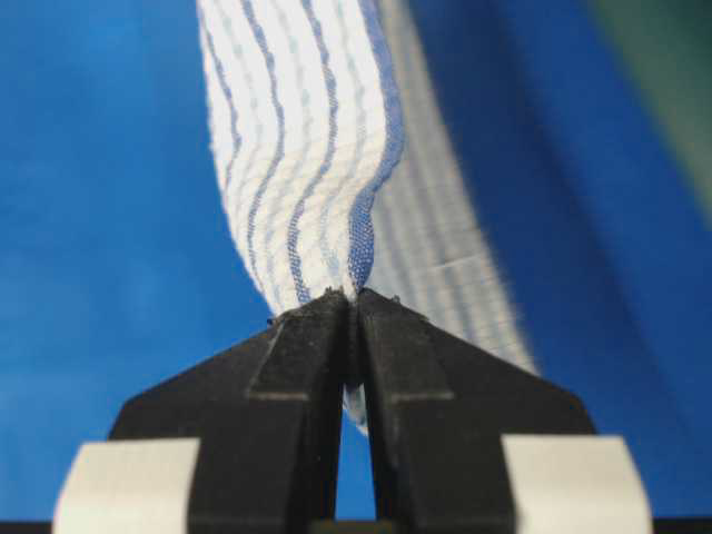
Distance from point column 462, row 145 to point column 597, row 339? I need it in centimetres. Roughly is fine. About 14 cm.
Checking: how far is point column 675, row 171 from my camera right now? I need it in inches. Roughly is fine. About 17 in.
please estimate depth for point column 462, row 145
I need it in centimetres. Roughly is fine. About 44 cm.
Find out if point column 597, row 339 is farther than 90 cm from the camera No.
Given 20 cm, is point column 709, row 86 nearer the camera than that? No.
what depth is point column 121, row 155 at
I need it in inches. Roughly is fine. About 17 in.
